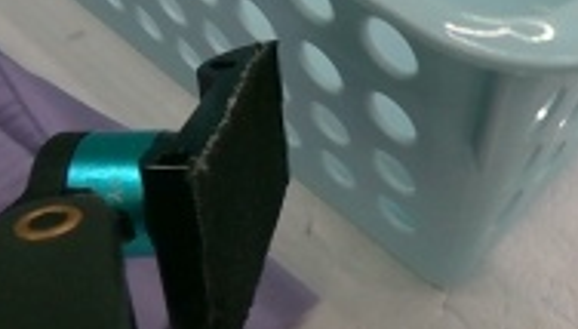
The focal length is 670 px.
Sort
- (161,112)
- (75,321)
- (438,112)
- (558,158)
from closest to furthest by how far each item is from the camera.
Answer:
(75,321) < (438,112) < (558,158) < (161,112)

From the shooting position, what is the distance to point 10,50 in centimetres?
19.0

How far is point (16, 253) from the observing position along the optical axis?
0.234 feet

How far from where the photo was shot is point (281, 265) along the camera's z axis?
0.478 feet

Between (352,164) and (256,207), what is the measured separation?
3.1 cm

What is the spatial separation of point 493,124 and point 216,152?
0.034 metres

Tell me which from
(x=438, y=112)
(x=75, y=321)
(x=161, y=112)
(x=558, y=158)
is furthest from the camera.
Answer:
(x=161, y=112)

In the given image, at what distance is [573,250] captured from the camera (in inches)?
5.50

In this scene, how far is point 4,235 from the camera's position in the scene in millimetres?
74

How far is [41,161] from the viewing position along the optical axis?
3.54 inches

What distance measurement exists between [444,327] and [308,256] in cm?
3.2

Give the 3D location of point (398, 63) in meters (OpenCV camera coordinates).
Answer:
(0.014, -0.013, 0.086)

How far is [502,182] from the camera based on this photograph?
0.096 meters

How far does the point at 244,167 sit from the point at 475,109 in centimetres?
3.0

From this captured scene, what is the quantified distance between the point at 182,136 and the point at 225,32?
49 mm

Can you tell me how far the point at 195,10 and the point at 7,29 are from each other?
3.34 inches

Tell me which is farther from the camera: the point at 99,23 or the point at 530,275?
the point at 99,23

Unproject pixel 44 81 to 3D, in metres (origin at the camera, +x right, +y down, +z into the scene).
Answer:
(-0.061, -0.022, 0.183)

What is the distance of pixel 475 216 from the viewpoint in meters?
0.100

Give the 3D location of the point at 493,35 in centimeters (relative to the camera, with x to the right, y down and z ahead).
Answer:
(2.3, -1.5, 7.3)

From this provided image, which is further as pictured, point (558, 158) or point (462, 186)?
point (558, 158)

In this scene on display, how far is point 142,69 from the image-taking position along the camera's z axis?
0.183 meters
